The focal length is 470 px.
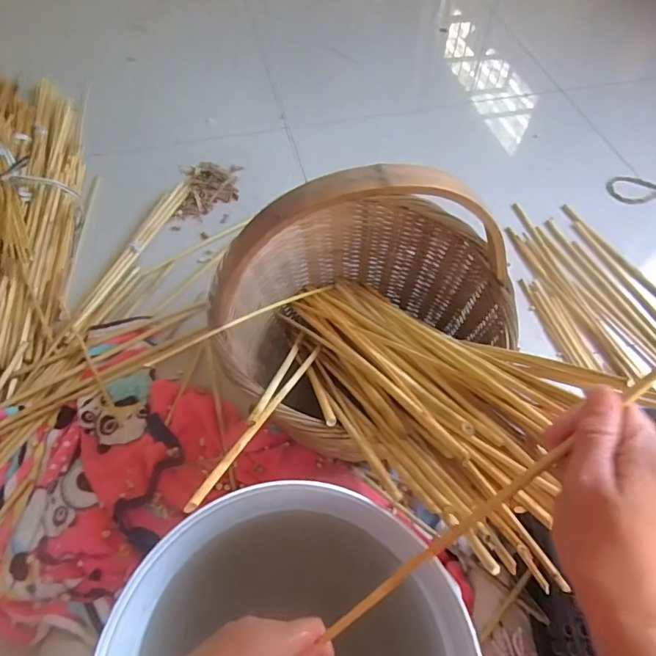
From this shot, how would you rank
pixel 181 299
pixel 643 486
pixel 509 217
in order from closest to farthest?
pixel 643 486
pixel 181 299
pixel 509 217

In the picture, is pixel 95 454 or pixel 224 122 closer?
pixel 95 454

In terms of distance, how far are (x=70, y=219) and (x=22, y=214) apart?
0.089 m

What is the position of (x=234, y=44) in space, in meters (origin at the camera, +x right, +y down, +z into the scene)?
(-0.299, -0.905, 1.512)

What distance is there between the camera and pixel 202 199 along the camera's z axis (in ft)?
3.587

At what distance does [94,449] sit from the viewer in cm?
77.7

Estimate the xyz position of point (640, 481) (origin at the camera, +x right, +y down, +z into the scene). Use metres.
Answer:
(0.149, 0.073, 0.226)

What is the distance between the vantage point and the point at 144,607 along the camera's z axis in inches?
16.29

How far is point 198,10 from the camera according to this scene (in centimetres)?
162.1

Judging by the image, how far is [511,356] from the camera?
0.562 m

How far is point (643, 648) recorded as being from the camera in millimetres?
208

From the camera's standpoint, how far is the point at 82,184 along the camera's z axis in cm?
109.4

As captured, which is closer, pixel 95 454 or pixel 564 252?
pixel 95 454

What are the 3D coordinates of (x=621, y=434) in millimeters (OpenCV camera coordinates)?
(154, 56, 248)

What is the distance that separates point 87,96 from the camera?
52.59 inches

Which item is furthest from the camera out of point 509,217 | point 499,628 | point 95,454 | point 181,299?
point 509,217

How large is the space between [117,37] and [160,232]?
36.24 inches

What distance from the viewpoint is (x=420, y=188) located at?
496mm

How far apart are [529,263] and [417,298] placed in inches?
12.48

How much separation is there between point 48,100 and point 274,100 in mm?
610

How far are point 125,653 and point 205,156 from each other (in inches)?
42.47

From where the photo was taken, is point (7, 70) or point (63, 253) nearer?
point (63, 253)

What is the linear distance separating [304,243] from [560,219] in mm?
657
